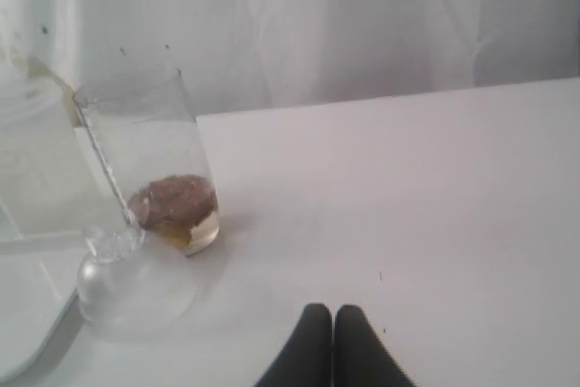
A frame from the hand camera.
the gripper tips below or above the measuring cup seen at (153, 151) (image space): below
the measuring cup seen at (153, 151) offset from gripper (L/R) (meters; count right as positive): -0.137
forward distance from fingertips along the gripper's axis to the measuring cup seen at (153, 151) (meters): 0.305
